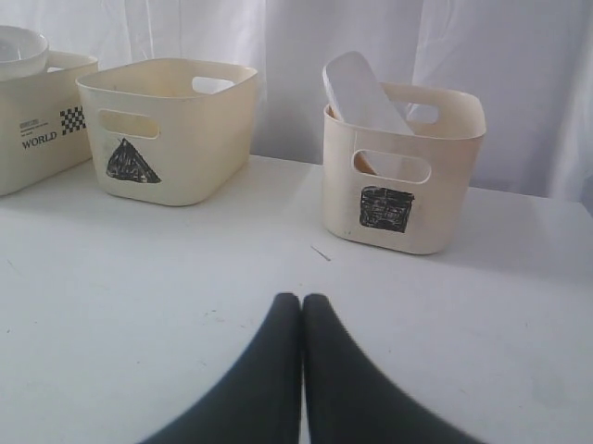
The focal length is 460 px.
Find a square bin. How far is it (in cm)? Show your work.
Location: (444, 213)
Edges: (323, 158), (470, 176)
Apparent size = sqrt((470 - 323)^2 + (176 - 158)^2) = 148 px
Actual size: about 15.3 cm
Distance from the camera = focal length * actual size / apparent size = 460 * 15.3 / 148 = 47.6 cm
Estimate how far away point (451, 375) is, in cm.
36.9
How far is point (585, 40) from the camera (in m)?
0.659
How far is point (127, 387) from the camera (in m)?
0.337
